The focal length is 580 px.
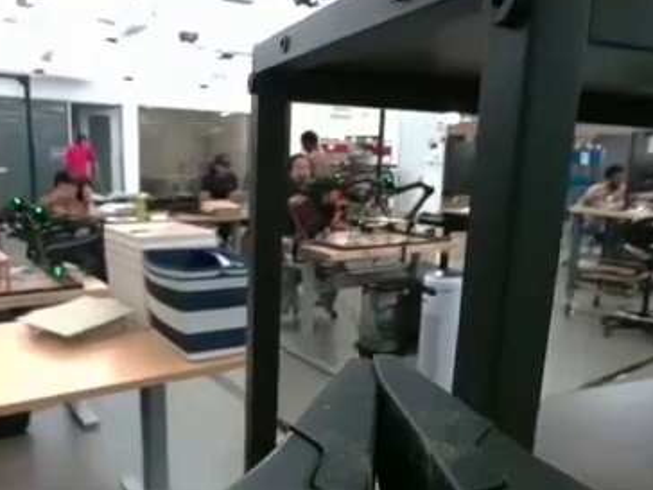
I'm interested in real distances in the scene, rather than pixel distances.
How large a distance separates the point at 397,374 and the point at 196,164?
5.249 metres

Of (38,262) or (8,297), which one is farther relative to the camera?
(38,262)

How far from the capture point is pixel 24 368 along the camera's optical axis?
1.621 meters

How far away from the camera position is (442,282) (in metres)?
2.432

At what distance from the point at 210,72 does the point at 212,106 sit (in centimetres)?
28.5

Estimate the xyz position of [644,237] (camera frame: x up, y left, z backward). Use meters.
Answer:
(0.046, -2.163, -3.966)

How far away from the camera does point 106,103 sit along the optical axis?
189.67 inches

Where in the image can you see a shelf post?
(531, 187)

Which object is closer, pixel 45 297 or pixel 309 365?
pixel 45 297

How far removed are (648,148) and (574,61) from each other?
4970 mm

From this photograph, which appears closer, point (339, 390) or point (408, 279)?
point (339, 390)

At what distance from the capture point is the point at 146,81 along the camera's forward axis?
4887mm

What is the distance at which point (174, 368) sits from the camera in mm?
1667

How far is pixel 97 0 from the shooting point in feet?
15.235

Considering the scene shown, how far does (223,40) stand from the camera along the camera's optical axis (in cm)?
500.7

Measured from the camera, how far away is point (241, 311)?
174.6 centimetres

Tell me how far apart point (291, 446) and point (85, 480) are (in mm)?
2786

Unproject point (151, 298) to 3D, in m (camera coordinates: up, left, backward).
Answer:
(-0.175, 0.565, -1.861)
